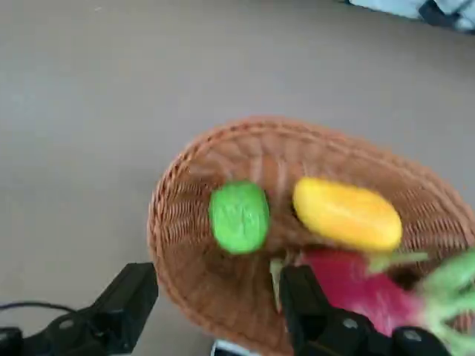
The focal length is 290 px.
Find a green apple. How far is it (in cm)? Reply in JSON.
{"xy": [239, 216], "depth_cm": 28.3}
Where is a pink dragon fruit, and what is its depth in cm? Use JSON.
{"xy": [349, 285], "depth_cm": 25.2}
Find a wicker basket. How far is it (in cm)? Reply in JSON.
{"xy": [159, 223], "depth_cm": 29.8}
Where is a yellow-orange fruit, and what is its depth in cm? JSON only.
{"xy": [346, 213], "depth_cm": 28.8}
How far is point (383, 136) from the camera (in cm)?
34.6
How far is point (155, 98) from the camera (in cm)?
35.9
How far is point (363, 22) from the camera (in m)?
0.34
